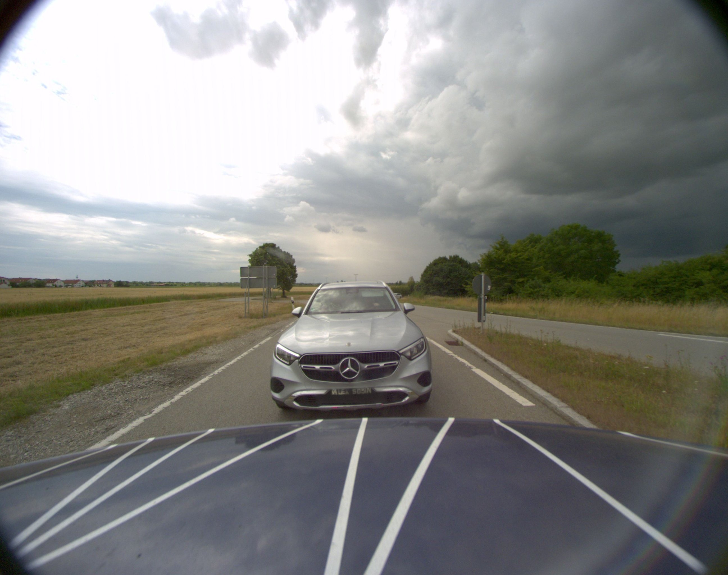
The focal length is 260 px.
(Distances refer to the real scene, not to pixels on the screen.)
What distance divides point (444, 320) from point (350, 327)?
983 cm

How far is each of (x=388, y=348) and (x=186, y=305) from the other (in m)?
26.9

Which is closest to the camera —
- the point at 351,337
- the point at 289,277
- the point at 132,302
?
the point at 351,337

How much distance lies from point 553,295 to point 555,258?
7.49 m

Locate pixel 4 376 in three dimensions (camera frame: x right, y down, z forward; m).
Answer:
(-7.43, 1.77, 5.26)

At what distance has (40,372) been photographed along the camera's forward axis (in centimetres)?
563

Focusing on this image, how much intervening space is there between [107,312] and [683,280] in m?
39.3

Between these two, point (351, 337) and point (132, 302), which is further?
point (132, 302)

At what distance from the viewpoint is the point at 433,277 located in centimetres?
4243

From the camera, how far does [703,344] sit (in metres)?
7.22

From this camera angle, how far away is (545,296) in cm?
2086

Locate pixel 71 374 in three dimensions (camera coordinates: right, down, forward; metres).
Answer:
(-6.24, 1.79, 5.42)

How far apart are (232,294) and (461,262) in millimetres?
43447

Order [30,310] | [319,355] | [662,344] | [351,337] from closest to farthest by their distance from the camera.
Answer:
[319,355]
[351,337]
[662,344]
[30,310]

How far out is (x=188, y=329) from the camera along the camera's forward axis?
11351 millimetres

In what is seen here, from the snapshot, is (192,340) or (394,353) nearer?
(394,353)

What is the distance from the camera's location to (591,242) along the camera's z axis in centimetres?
2444

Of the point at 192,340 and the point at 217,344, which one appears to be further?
the point at 192,340

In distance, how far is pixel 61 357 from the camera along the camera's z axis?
6851 millimetres

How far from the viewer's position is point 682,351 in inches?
253

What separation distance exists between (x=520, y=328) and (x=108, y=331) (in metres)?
16.9

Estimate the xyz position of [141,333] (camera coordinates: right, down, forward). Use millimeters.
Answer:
(-9070, 1757, 10363)

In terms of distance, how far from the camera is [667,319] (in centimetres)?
1127
